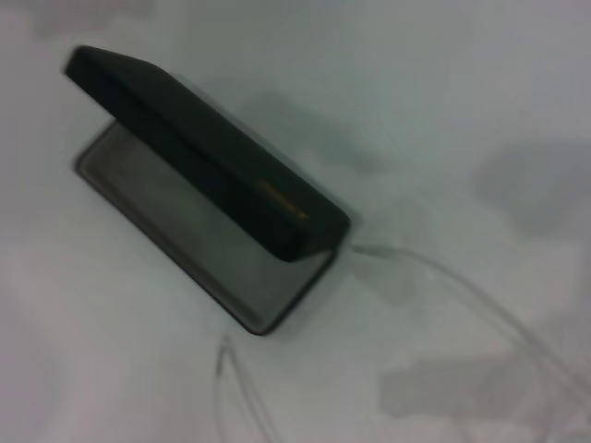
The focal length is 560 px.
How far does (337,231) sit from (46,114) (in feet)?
0.732

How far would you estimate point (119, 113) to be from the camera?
27.5 cm

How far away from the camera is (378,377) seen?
29.7cm

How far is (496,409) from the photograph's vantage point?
0.284m

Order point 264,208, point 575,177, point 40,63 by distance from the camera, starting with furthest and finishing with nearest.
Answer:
point 40,63, point 575,177, point 264,208

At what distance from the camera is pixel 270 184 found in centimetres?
27.7

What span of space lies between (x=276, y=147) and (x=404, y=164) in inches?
3.11

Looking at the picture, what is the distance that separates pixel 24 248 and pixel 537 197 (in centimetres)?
30.7

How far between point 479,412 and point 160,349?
0.176 meters

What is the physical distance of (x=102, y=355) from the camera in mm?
325

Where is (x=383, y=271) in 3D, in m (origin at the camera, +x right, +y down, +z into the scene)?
(0.046, 0.027, 0.313)

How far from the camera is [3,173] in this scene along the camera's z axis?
0.369m

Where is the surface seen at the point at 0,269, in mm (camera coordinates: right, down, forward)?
(-187, 29, 350)

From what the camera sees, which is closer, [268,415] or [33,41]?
[268,415]

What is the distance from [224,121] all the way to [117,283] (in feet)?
0.382

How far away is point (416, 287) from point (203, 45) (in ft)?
0.684

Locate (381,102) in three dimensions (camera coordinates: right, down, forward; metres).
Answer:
(0.049, -0.073, 0.341)

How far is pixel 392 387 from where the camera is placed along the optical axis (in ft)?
0.967

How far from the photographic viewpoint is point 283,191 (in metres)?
0.280

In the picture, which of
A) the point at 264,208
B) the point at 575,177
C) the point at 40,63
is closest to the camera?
the point at 264,208

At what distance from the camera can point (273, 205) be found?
0.823 ft

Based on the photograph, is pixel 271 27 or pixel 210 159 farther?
pixel 271 27

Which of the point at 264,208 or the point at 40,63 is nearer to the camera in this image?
the point at 264,208
